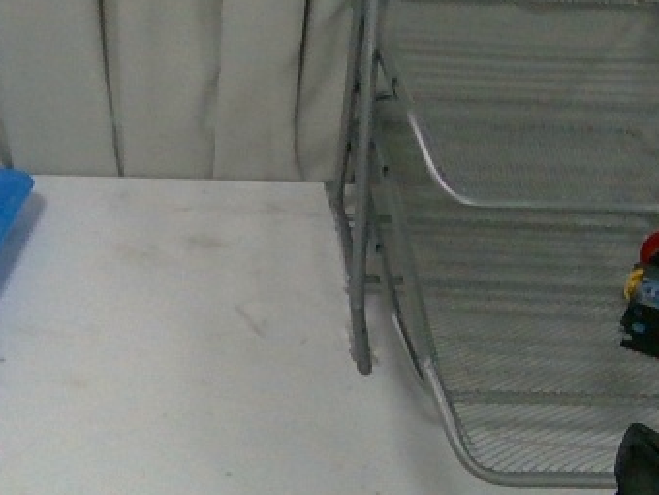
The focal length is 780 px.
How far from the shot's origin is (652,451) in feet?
0.323

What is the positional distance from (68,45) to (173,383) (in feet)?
1.081

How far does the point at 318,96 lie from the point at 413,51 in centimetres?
9.0

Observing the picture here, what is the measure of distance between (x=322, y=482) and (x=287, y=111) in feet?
1.223

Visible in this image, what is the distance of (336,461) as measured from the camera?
17.56 inches

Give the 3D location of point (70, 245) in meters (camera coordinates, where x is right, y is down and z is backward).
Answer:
(-0.215, -0.002, -0.622)

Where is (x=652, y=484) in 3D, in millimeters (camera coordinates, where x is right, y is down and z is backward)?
(38, 28, -98)

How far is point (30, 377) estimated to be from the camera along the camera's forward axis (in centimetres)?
47.8

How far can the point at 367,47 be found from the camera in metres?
0.510

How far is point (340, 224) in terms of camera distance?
0.676 m

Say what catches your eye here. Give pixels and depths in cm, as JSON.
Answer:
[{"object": "rack", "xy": [371, 127], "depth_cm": 52.2}]

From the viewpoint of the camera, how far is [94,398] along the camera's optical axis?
1.538 feet

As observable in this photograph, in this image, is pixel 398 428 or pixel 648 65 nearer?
pixel 398 428

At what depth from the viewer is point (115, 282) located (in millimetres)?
583

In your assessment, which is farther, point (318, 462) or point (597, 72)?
point (597, 72)

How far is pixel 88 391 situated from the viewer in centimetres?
47.3

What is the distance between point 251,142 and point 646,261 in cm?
38.0

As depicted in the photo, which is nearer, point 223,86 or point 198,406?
point 198,406
